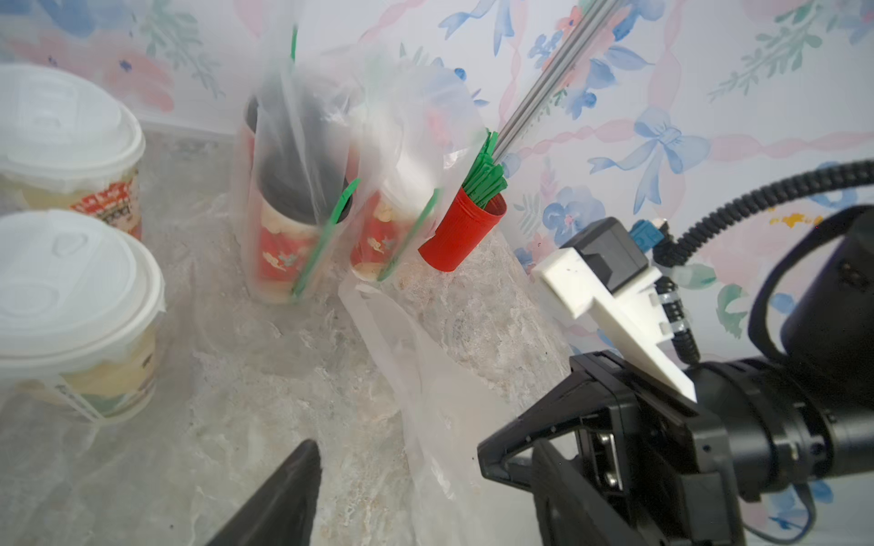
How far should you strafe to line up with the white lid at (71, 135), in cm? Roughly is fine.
left 24
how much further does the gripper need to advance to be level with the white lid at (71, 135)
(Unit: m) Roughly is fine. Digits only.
0.16
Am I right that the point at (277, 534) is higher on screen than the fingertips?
no
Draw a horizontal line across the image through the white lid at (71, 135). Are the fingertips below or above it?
below
